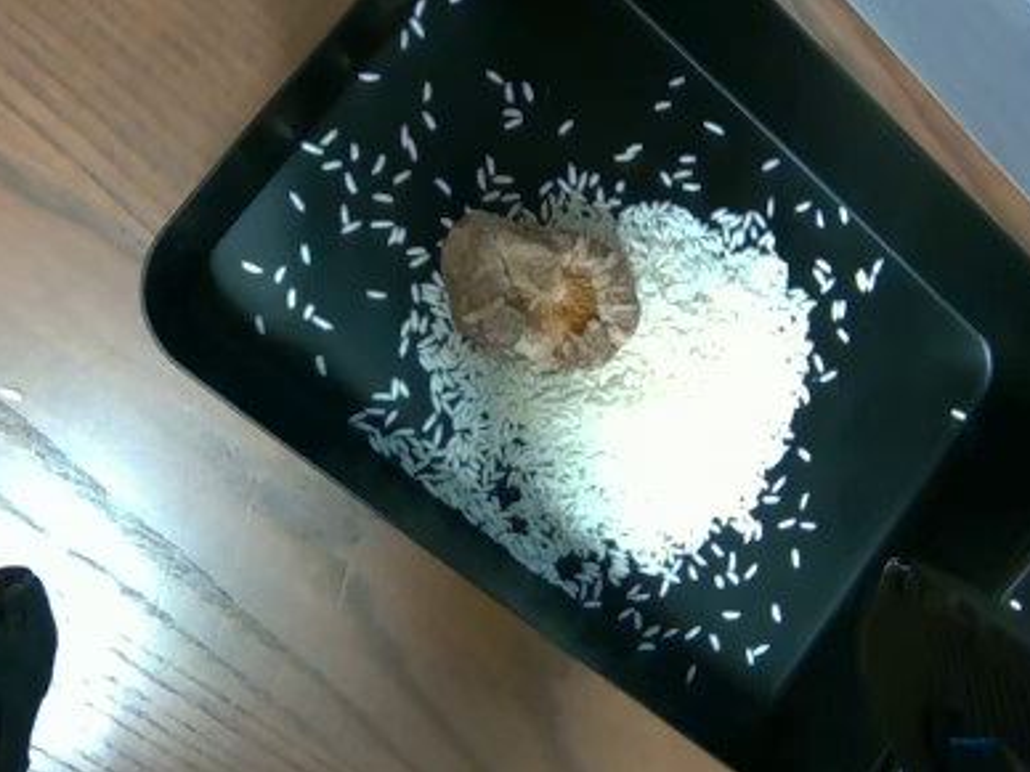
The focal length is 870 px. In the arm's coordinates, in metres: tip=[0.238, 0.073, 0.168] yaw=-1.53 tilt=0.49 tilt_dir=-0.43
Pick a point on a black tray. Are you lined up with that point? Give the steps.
Black tray: pixel (598, 19)
Where the gripper would land: (320, 399)
Offset right in the image ~ 0.089 m
Offset up in the image ~ 0.123 m
Image right, in the arm's axes = (cos(yaw), sin(yaw)) = (cos(-1.53), sin(-1.53)) = (0.041, -0.999)
Image up, in the arm's axes = (-sin(yaw), cos(yaw)) = (0.999, 0.041)
Move = offset right * image right + offset up * image up = 0.089 * (0.041, -0.999) + 0.123 * (0.999, 0.041) = (0.127, -0.084) m
New position = tip + move = (0.238, 0.073) + (0.127, -0.084) = (0.365, -0.011) m
Length of the move = sqrt(0.127**2 + (-0.084)**2) = 0.152 m
Lined up (within 0.02 m)? 0.152 >= 0.02, so no
